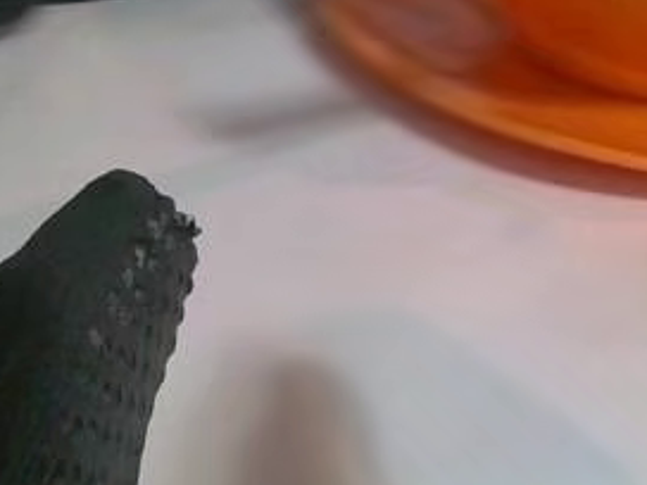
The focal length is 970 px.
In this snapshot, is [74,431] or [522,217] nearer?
[74,431]

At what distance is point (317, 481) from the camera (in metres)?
0.190

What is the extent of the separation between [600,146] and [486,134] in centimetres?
4.1

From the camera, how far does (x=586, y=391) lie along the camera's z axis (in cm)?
20.8

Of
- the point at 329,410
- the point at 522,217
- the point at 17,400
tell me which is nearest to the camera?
the point at 17,400

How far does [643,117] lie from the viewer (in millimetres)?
299

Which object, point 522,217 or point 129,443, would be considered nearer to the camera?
point 129,443

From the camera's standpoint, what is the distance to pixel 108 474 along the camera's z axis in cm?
8.1

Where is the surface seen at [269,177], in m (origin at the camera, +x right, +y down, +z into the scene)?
(-0.014, -0.018, 0.268)

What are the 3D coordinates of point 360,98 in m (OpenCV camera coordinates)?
(0.012, -0.045, 0.303)

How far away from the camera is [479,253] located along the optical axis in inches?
9.61

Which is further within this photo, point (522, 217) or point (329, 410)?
point (522, 217)

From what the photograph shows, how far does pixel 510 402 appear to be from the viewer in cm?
20.5

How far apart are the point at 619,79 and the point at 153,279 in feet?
0.776

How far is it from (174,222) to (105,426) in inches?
1.00

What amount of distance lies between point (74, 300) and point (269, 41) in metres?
0.268

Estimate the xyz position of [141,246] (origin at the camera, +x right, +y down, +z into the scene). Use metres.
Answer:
(-0.016, 0.000, 0.090)

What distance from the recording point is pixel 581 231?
0.832 feet

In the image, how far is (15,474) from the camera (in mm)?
65

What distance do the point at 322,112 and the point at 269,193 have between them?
0.045 m

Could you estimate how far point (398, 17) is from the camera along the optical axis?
33.3 centimetres

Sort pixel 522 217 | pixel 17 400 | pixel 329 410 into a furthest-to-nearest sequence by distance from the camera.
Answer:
pixel 522 217 > pixel 329 410 > pixel 17 400
